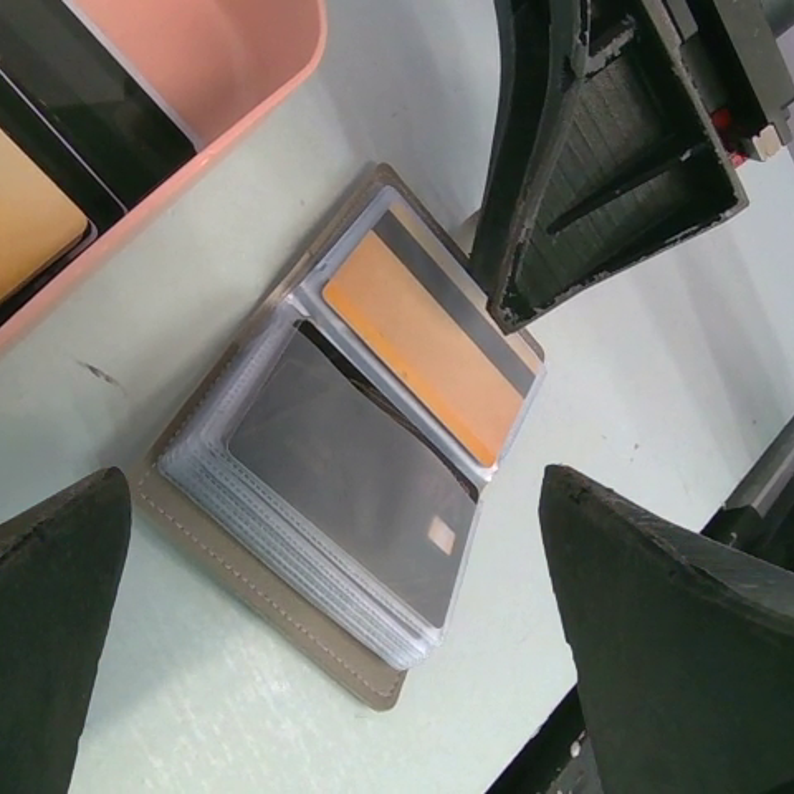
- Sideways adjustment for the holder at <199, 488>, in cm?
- 3.4 cm to the left.
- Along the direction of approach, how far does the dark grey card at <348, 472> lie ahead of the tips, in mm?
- Approx. 31 mm.
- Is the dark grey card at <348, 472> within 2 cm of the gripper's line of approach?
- No.
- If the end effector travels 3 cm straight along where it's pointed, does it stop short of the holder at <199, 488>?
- No.
